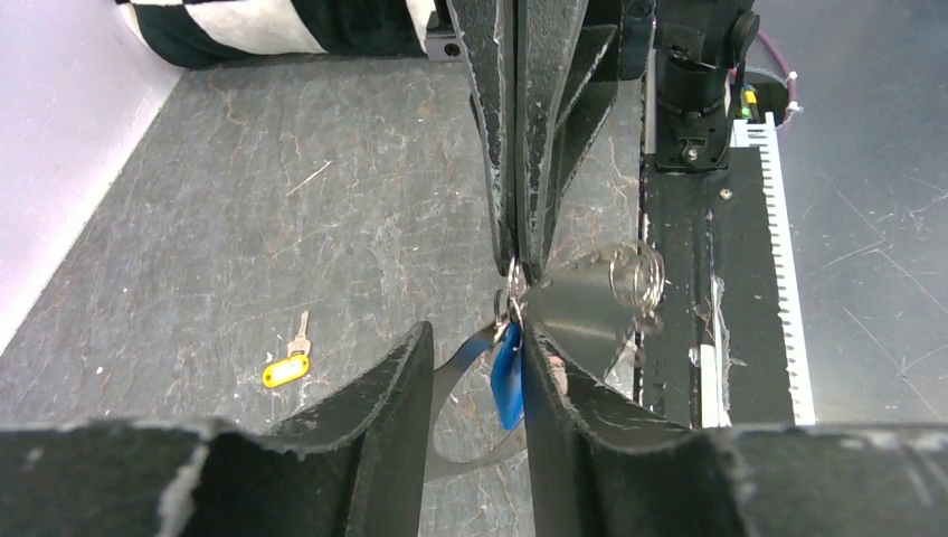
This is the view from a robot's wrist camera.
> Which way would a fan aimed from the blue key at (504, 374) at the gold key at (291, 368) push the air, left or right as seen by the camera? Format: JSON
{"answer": "left"}
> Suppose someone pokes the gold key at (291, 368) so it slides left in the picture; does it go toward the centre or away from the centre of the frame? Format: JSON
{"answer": "away from the centre"}
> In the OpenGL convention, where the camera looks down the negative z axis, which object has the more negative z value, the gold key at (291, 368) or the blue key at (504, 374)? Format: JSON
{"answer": "the gold key"}
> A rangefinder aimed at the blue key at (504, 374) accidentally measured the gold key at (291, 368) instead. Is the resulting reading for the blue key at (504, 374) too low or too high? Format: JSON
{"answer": "too high"}
